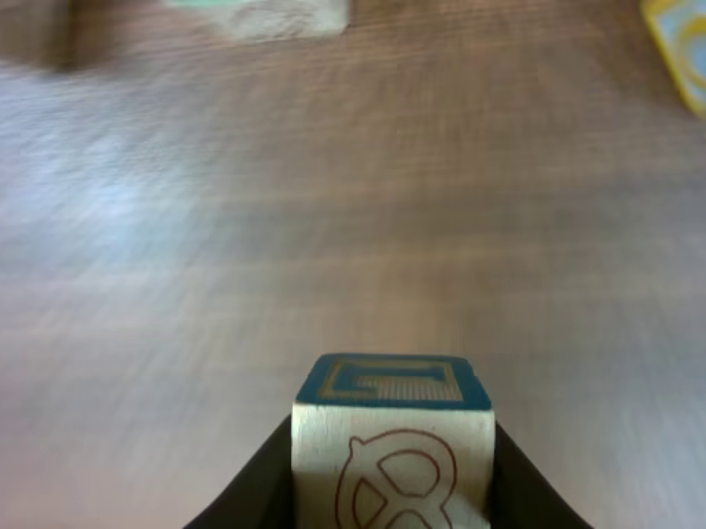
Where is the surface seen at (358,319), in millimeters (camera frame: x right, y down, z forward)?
(2, 16, 140)

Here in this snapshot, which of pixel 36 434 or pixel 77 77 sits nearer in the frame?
pixel 77 77

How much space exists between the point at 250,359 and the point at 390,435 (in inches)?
3.39

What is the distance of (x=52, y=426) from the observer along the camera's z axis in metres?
0.161

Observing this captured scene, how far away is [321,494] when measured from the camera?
0.239 ft

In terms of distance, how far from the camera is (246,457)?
155 millimetres

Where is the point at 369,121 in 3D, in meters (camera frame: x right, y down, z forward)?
(0.005, -0.038, 0.128)

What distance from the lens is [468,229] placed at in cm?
13.1

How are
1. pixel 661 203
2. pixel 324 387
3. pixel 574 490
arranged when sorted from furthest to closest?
pixel 574 490, pixel 661 203, pixel 324 387

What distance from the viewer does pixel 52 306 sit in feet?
0.497

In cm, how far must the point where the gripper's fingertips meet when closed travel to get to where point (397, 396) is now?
2.6

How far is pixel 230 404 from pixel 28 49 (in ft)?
0.358

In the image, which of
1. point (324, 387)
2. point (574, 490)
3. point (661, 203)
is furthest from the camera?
point (574, 490)

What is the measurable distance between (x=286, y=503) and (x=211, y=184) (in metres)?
0.092

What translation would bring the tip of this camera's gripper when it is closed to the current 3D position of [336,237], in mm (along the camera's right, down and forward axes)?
(-12, -42, 41)

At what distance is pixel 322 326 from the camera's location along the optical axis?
0.466ft

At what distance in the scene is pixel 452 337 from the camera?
138 millimetres

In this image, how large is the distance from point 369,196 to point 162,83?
0.209 ft

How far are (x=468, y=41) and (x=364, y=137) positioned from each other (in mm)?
36

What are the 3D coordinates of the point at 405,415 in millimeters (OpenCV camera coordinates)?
(8, 22, 68)

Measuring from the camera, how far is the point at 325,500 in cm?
7.3

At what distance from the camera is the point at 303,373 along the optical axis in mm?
146

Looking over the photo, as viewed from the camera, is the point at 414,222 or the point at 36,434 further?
the point at 36,434

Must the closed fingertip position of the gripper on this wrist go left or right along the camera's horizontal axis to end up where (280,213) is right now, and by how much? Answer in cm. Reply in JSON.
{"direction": "left", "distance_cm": 2.8}

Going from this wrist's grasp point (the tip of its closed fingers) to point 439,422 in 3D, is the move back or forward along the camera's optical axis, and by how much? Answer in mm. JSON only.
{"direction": "back", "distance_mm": 26}

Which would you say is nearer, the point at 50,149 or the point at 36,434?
the point at 50,149

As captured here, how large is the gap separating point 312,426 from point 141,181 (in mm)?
99
